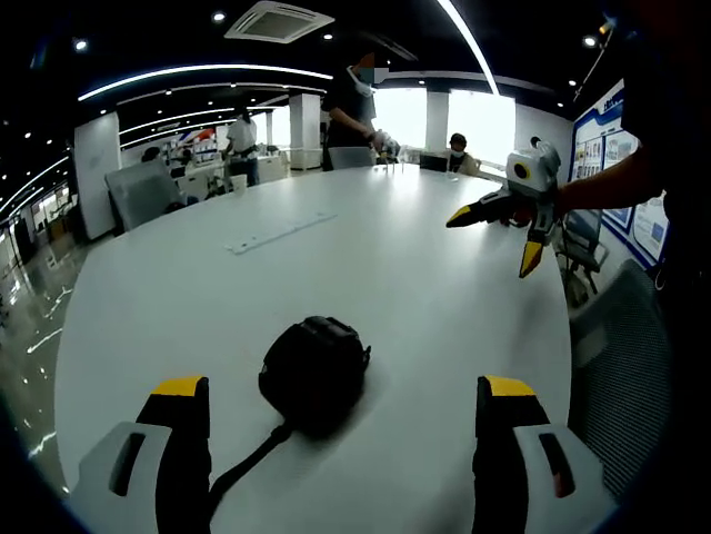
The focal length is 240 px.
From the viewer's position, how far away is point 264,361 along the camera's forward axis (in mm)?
143

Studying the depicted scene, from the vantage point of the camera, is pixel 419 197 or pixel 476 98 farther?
pixel 476 98

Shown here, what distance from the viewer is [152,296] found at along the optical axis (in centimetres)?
30.2

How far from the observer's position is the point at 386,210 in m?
0.667

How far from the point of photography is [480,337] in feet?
0.837

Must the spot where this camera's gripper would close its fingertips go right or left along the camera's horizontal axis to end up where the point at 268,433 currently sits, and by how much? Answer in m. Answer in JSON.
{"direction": "left", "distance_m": 0.075}

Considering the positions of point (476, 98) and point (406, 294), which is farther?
point (476, 98)

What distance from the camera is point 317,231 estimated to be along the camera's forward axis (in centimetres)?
52.3

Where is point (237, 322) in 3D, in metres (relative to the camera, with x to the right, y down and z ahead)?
(-0.148, 0.067, 0.274)

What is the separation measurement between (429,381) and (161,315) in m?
0.377

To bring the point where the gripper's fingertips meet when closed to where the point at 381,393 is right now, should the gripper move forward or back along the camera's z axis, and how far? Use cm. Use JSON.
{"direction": "forward", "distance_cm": 8.6}

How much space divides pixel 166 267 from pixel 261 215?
317 millimetres

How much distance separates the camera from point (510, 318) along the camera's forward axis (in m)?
0.280

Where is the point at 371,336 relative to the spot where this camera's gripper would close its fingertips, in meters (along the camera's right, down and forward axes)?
(0.020, 0.018, 0.149)

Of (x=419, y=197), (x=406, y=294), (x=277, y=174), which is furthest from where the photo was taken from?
(x=277, y=174)

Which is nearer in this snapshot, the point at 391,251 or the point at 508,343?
the point at 508,343

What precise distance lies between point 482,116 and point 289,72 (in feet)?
15.225

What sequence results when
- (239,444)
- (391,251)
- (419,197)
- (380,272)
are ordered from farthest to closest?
(419,197) > (391,251) > (380,272) > (239,444)

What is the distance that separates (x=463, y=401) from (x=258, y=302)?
28.5cm

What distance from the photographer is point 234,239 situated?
1.587 ft

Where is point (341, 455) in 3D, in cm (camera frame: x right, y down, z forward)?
(-0.8, 15.1, 14.8)

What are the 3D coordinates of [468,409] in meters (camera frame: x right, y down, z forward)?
(0.114, 0.135, 0.177)

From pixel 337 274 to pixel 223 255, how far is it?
0.242 m

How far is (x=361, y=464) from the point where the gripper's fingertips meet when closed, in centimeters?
10.2

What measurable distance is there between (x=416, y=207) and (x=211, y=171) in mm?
2939

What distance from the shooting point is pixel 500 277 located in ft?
1.224

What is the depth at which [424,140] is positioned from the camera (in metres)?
5.002
